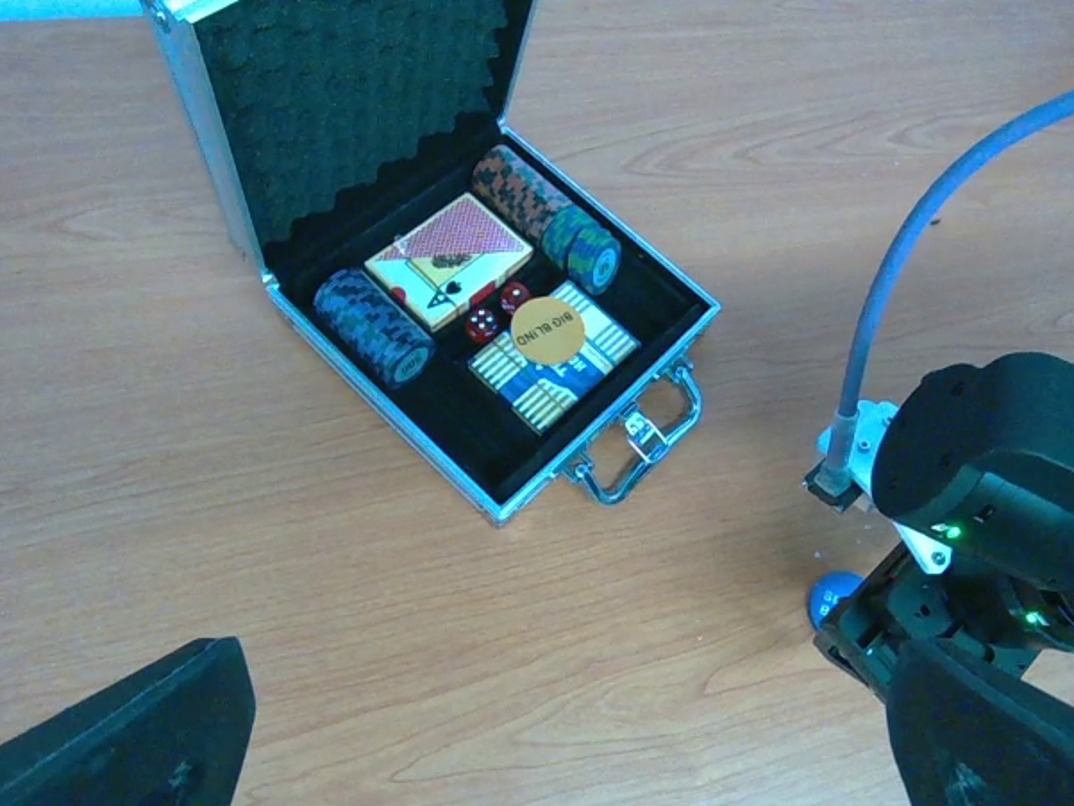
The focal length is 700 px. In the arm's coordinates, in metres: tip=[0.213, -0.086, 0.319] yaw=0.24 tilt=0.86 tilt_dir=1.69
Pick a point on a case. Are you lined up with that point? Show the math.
Case: at (344, 113)
Spot straight below the gripper: (493, 725)
Gap right in the image ≈ -0.096 m
Gap up in the image ≈ 0.296 m
Image right, in the arm's axes = (cos(yaw), sin(yaw)) = (cos(0.24), sin(0.24)) = (0.971, 0.238)
Image up, in the arm's axes = (-sin(yaw), cos(yaw)) = (-0.238, 0.971)
Move = gap right · image right + gap up · image up = -0.096 · (0.971, 0.238) + 0.296 · (-0.238, 0.971) = (-0.164, 0.265) m
Goal = tip + move = (0.213, -0.086) + (-0.164, 0.265) = (0.049, 0.179) m
Distance to move = √((-0.164)² + 0.265²) = 0.312 m
Lined up (within 0.02 m)? 0.312 ≥ 0.02, so no
